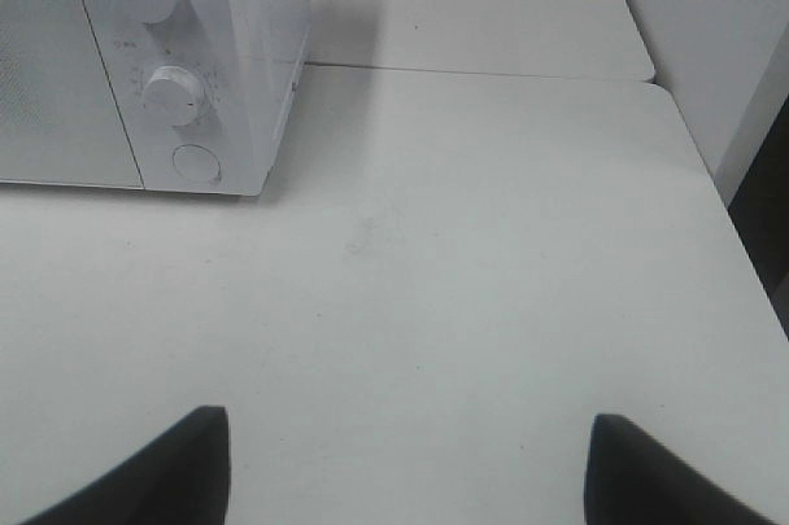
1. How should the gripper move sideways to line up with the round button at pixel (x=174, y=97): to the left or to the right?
Left.
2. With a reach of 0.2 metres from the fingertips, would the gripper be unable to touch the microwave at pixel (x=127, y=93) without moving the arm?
Yes.
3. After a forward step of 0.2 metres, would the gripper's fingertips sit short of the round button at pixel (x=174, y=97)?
Yes.
